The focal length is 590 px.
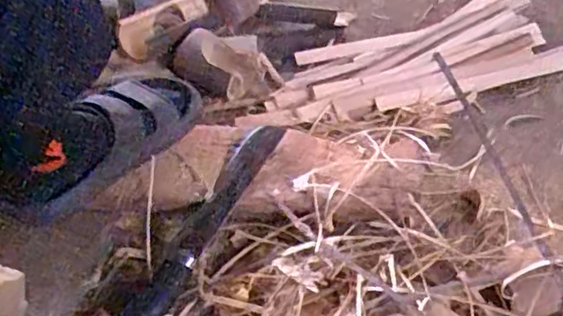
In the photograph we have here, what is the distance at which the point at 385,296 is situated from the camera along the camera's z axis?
628mm

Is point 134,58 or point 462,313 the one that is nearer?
point 462,313

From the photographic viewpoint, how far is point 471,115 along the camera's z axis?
837 mm

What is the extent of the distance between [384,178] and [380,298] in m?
0.16

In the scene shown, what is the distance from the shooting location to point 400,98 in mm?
842

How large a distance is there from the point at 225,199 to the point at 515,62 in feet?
1.64

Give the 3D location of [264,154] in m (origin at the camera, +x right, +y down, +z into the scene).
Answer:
(-0.021, -0.004, 0.746)

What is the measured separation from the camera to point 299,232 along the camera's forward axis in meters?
0.70

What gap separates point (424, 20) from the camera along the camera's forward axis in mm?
1025

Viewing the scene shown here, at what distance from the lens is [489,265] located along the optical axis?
25.41 inches

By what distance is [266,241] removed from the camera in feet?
2.29

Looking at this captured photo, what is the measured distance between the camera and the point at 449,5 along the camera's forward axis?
1029 millimetres

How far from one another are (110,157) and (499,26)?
64.2cm

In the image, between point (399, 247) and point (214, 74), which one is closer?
point (399, 247)

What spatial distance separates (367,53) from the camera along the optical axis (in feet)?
3.02

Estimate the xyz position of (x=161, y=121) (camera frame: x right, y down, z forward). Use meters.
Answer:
(-0.144, -0.044, 0.729)

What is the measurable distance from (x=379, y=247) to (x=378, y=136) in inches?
6.68

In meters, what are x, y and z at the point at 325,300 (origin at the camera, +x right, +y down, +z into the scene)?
(0.049, 0.160, 0.665)

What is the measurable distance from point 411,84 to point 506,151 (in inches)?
6.53

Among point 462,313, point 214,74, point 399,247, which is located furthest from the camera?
point 214,74

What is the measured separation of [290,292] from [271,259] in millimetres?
46

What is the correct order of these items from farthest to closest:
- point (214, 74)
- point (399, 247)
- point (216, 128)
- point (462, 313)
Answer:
point (214, 74) → point (216, 128) → point (399, 247) → point (462, 313)

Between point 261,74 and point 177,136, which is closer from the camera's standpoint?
point 177,136
